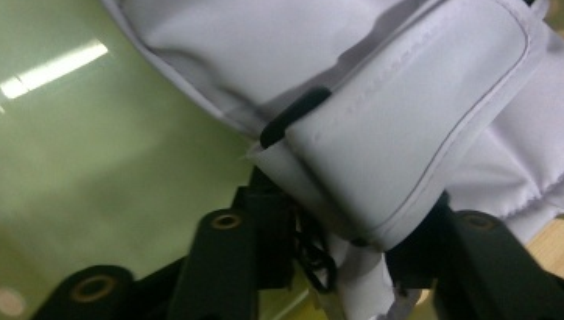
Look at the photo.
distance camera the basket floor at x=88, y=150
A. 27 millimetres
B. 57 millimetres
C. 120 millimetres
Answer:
C.
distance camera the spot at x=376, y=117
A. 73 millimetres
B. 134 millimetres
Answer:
A.
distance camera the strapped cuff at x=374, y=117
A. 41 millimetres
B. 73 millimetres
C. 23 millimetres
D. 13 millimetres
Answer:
B.
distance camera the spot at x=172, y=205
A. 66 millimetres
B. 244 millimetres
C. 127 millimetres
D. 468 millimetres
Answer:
C.
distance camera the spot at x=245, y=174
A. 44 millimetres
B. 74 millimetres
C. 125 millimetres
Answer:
C.
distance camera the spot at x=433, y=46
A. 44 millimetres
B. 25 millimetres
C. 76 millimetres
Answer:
C.
